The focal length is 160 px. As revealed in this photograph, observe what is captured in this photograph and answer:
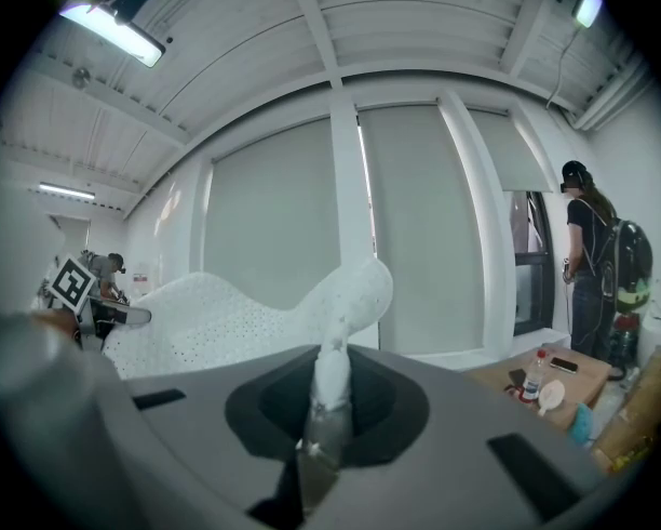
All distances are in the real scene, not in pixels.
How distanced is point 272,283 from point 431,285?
1198 millimetres

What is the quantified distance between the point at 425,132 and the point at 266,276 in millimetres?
1829

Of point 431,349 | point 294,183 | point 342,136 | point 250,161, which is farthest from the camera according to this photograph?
point 250,161

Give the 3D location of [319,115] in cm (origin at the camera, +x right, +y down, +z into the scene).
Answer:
(-11.3, -146.3, 126.3)

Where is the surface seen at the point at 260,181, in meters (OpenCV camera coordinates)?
(-0.675, -0.811, 1.413)

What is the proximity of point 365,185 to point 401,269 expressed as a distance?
623 mm

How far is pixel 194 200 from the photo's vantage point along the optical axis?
1.478 m

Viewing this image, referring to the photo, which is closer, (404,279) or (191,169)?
(404,279)

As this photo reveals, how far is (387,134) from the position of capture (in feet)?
3.688

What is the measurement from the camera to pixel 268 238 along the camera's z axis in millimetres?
1336

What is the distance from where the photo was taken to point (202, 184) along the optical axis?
5.100ft

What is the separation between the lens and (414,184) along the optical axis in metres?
1.061

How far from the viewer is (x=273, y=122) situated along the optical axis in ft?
4.328

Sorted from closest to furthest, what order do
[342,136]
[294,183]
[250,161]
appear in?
[342,136] → [294,183] → [250,161]

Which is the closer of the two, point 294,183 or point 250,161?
point 294,183

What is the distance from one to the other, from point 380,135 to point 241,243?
1.575 metres

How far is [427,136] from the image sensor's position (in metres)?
1.034

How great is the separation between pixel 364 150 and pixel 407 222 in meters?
0.681

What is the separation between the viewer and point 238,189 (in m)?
1.494

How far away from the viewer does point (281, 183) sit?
1.342 metres

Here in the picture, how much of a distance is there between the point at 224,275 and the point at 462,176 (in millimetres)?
2279

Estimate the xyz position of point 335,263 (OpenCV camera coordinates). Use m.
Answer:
(0.035, -0.011, 1.164)
